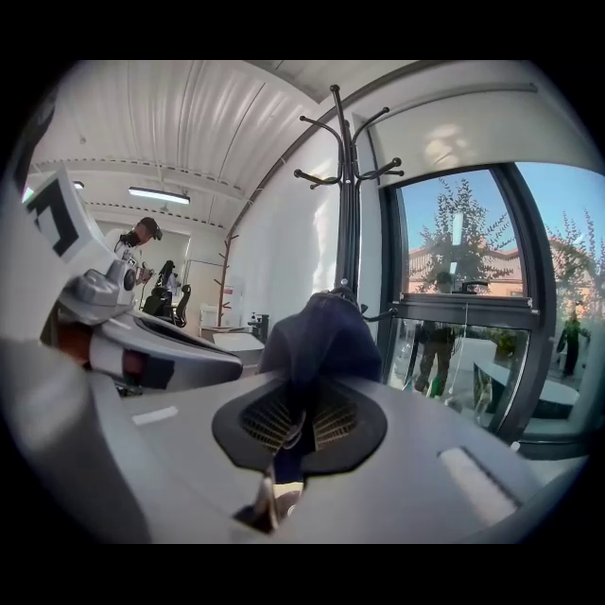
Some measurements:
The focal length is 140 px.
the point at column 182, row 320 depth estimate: 211.6 cm
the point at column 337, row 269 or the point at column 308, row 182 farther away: The point at column 308, row 182
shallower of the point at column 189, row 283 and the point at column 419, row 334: The point at column 419, row 334
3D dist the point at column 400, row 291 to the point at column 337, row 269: 52.5 cm
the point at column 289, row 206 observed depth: 101.7 cm
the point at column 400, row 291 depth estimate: 62.1 cm
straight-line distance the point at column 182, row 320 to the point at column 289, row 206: 261.5 cm
